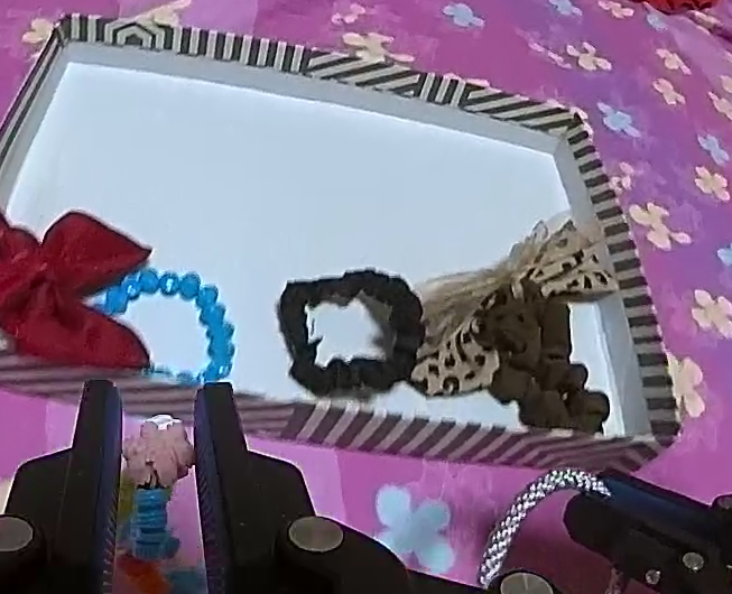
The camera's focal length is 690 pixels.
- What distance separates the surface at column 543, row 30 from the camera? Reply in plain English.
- From where the picture was taken, the surface at column 543, row 30 is about 58 cm away.
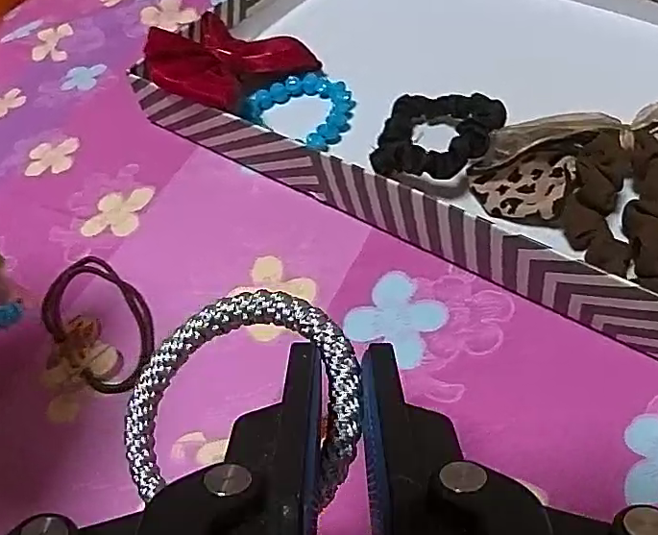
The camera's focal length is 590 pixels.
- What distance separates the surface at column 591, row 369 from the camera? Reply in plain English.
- From where the picture was taken, the surface at column 591, row 369 is about 20 cm away.
